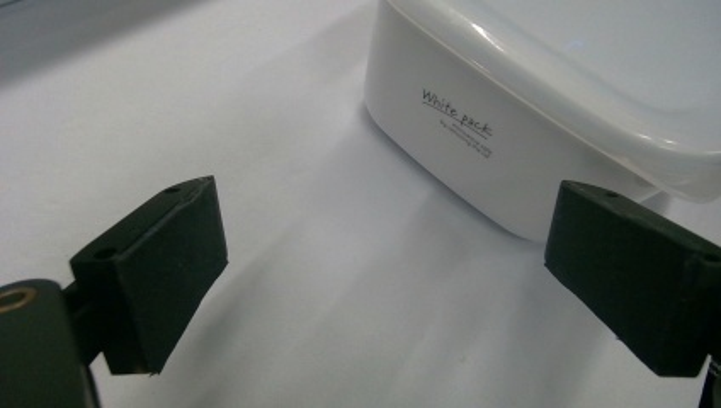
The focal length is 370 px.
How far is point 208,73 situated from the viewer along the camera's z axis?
0.159 meters

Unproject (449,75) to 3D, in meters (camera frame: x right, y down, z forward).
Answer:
(0.027, -0.039, 0.112)

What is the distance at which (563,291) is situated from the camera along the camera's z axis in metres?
0.132

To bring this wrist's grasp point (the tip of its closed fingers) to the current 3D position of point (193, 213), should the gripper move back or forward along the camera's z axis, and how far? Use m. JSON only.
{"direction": "back", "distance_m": 0.033}

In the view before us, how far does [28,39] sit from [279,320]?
0.526ft

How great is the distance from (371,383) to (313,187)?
0.069 metres

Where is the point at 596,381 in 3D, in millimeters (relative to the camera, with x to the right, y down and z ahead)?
(75, 57, 117)

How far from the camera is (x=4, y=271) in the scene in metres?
0.108

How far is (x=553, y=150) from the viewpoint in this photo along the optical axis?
10.4cm

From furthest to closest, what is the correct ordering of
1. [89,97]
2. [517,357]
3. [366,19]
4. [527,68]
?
[366,19]
[89,97]
[517,357]
[527,68]

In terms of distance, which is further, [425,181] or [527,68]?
[425,181]

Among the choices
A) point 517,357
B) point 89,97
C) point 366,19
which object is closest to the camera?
point 517,357

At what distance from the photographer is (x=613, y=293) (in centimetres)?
7.3

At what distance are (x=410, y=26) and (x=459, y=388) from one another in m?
0.110

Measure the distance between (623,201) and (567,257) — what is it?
1.7 cm

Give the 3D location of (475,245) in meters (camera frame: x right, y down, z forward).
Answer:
(0.042, 0.015, 0.136)

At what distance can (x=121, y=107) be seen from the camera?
144 mm

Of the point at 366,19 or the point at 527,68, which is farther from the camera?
the point at 366,19

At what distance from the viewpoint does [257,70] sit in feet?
0.539

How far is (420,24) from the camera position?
101mm

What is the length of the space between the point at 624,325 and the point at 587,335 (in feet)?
0.208

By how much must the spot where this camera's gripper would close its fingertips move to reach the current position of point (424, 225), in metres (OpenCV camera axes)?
(0.014, 0.006, 0.025)

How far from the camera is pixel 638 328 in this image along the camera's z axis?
2.69 inches

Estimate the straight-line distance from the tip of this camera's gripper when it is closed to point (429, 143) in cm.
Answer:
3.7

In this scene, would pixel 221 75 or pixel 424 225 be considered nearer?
pixel 424 225

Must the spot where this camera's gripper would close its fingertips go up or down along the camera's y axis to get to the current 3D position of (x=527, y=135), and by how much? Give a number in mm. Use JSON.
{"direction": "up", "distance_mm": 22}
